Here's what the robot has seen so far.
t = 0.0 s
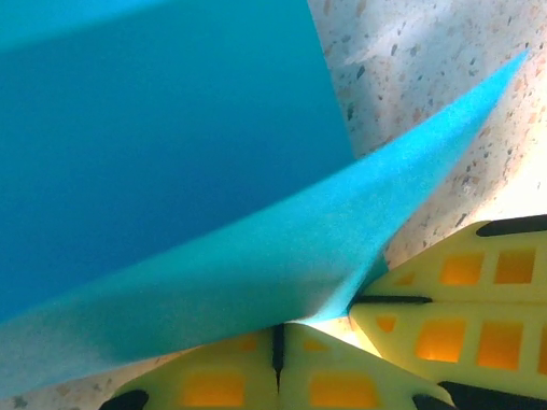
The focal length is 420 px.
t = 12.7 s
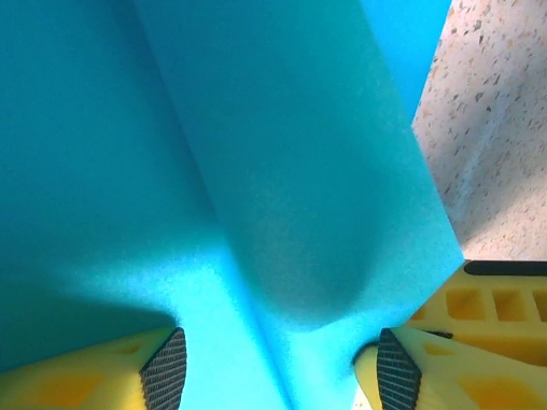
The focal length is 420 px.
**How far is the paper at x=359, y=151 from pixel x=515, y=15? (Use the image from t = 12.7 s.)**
7.6 centimeters

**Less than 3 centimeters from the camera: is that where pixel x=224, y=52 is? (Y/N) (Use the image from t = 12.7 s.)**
N

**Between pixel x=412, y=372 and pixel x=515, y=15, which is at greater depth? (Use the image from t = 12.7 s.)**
Pixel x=515, y=15

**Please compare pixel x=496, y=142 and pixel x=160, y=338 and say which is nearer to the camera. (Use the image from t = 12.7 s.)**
Pixel x=160, y=338

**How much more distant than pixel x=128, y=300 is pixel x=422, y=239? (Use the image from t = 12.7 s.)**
2.1 centimeters

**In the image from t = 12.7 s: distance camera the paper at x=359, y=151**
8.9 centimeters

